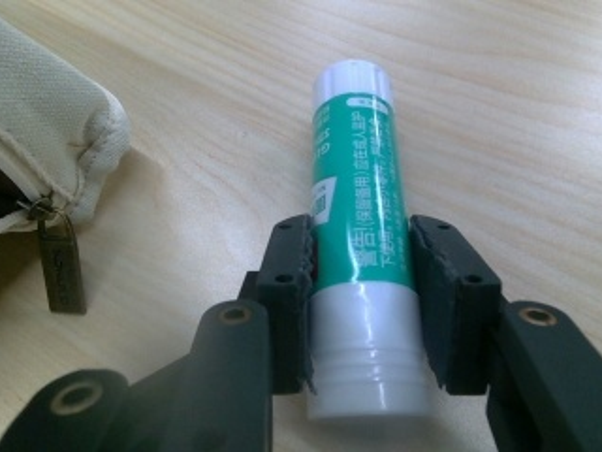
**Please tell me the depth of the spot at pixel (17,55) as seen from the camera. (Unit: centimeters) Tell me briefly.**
8.7 cm, roughly.

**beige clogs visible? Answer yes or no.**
No

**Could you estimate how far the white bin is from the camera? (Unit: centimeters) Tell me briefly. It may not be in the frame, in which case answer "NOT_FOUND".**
NOT_FOUND

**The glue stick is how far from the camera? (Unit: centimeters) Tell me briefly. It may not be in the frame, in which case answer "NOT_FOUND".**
Roughly 8.9 cm from the viewpoint.

